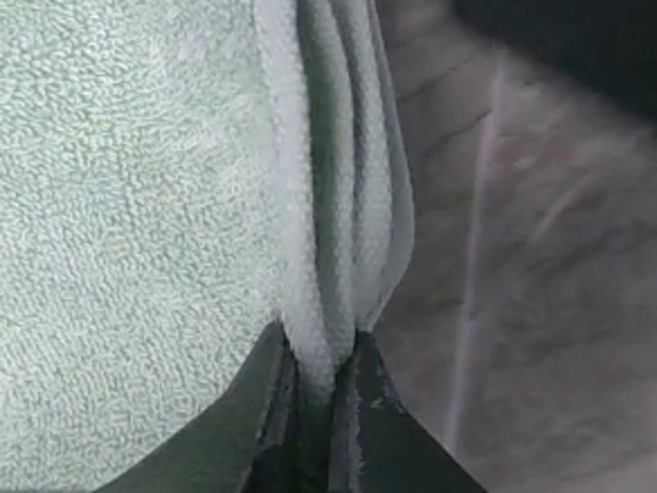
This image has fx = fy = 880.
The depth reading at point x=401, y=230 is 0.15 meters.
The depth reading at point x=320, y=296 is 0.14 meters.
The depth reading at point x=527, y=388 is 0.19 meters.
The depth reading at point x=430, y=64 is 0.18 meters.
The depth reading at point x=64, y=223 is 0.17 meters.
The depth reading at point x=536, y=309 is 0.19 meters.
